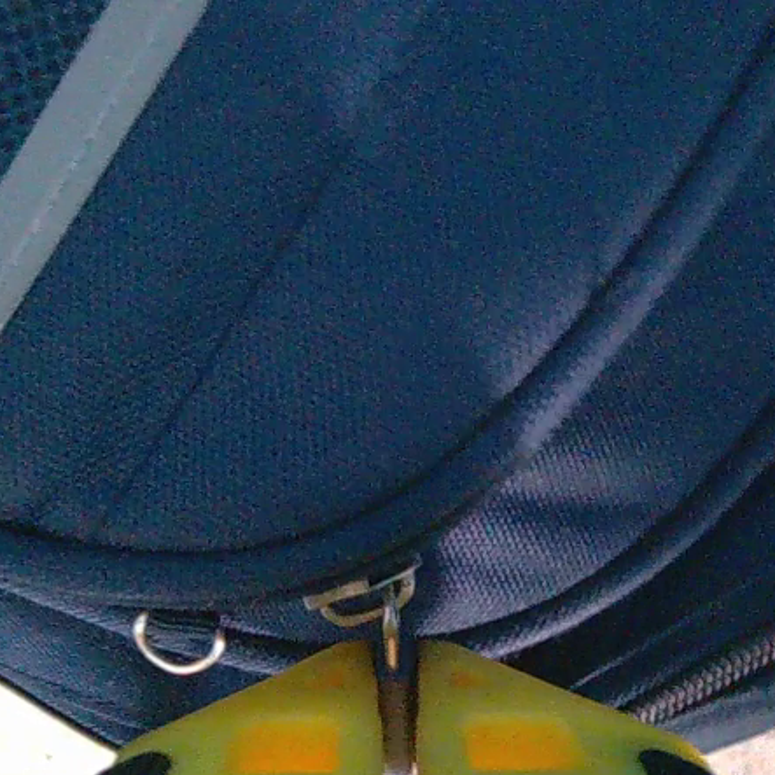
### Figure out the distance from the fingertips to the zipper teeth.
4.6cm in a straight line.

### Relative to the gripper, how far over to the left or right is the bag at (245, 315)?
1.9cm left, more or less.

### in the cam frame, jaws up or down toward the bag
Needs to go up.

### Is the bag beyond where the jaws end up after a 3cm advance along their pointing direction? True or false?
false

